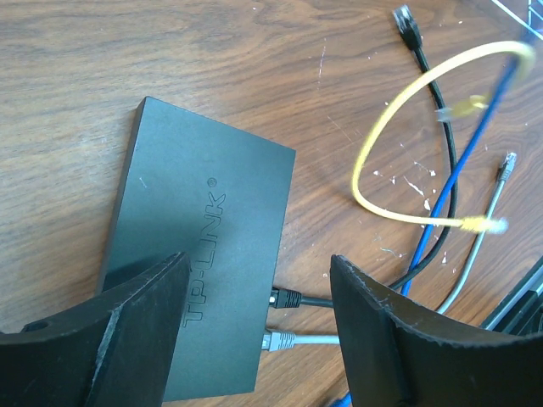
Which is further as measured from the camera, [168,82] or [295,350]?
[295,350]

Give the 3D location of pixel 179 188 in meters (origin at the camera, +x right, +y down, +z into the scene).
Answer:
(-0.053, -0.010, 0.181)

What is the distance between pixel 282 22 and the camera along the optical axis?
246 mm

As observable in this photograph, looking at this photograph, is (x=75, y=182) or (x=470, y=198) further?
(x=470, y=198)

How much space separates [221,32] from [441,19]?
276 mm

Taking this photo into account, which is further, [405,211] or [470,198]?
[470,198]

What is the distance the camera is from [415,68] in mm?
335

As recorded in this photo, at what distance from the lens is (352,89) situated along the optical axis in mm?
286

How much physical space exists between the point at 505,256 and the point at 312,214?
345 millimetres

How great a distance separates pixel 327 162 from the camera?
0.890ft

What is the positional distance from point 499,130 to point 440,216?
17.9 cm

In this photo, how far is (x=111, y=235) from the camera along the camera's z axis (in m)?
0.170

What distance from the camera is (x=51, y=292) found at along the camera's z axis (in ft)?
0.556

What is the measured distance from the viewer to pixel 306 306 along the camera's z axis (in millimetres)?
260

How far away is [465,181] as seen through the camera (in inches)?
15.30

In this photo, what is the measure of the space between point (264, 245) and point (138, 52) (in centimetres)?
13.7

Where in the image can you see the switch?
(195, 254)

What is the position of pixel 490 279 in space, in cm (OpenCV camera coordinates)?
(27.9, 9.6, 42.7)
